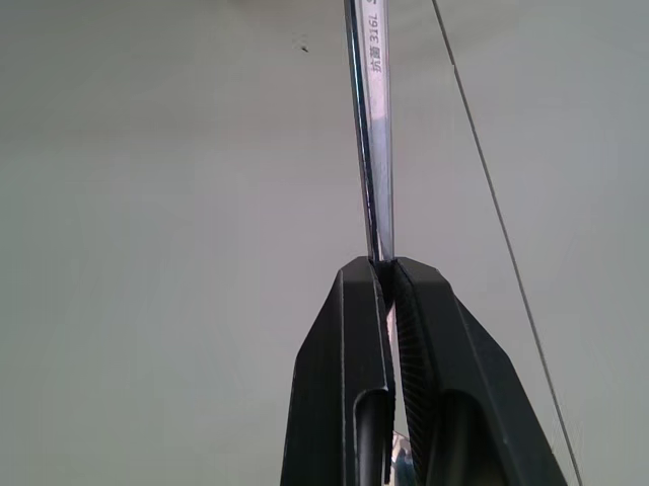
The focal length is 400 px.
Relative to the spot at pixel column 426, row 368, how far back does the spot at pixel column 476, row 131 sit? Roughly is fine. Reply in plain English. 6 inches farther.
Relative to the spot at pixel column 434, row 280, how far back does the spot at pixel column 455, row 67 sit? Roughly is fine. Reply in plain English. 6 inches farther.
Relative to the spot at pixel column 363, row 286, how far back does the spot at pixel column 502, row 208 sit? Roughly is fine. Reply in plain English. 6 inches farther.
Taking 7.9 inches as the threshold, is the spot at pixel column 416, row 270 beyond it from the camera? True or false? false
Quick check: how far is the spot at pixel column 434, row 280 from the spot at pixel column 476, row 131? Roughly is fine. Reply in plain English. That's roughly 7 inches.
